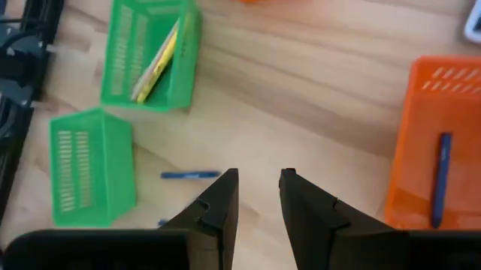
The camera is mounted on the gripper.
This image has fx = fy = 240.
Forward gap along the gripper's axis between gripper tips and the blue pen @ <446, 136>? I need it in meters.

0.106 meters.

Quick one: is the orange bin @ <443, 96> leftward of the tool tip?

No.

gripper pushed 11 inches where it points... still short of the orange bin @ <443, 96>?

No.

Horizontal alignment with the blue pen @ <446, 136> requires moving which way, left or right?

Right.

